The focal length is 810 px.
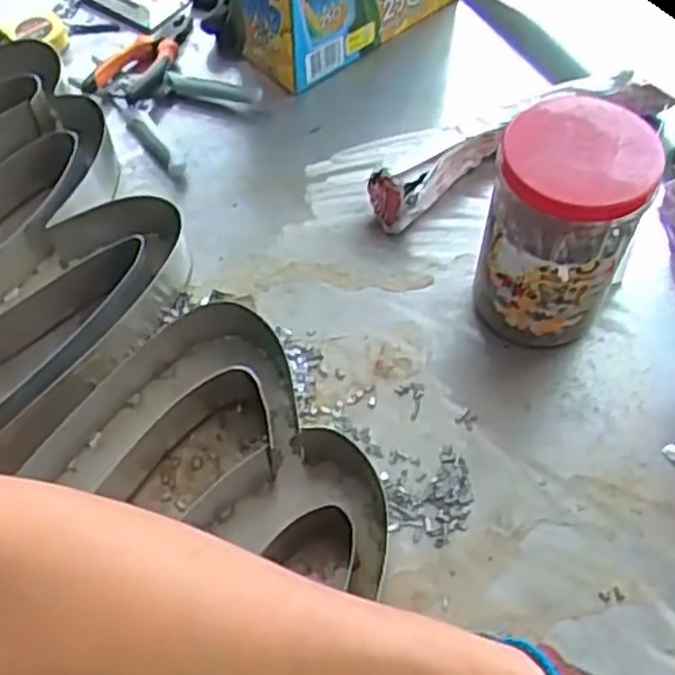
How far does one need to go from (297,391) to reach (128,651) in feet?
1.164

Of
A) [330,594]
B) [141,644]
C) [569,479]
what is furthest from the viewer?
[569,479]

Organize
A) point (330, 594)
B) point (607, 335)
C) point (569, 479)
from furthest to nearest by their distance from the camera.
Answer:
point (607, 335), point (569, 479), point (330, 594)

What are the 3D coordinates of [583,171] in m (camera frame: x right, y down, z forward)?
(0.159, -0.107, 0.527)

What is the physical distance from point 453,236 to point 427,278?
5.1 cm

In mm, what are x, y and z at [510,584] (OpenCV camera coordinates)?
(114, 163, 546)

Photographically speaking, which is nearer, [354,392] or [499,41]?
[354,392]

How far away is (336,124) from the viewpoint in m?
0.839

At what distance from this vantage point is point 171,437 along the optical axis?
59.3cm

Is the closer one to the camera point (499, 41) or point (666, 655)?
point (666, 655)

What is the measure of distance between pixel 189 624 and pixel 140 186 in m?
0.533

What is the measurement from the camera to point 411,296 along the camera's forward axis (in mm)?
682

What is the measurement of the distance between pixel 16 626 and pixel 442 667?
0.547 ft

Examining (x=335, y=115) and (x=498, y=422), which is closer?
(x=498, y=422)

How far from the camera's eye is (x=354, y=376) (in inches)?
24.87

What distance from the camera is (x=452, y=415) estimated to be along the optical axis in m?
0.613

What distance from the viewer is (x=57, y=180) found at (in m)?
0.745

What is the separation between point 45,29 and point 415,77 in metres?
0.398

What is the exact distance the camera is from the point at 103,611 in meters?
0.270

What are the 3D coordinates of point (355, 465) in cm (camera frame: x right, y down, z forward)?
(1.3, 9.1, 58.5)

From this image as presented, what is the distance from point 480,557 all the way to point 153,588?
324 millimetres

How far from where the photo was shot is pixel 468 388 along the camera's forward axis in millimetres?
625

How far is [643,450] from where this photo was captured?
1.959ft
